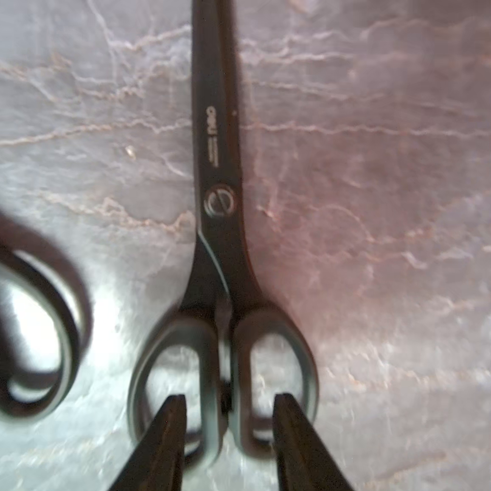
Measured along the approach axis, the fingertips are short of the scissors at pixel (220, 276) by 0.7 in.
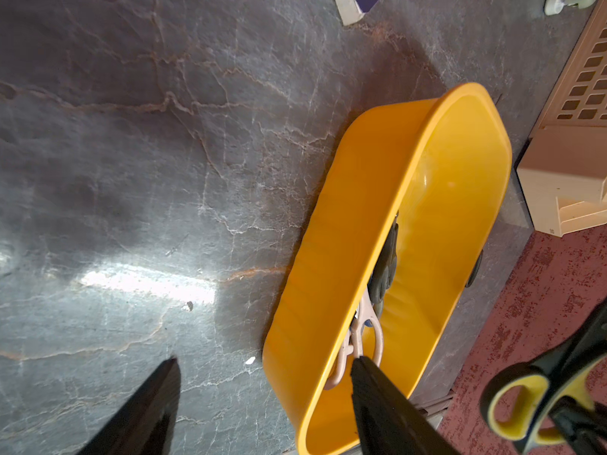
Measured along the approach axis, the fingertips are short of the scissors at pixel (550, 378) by 1.6 in.
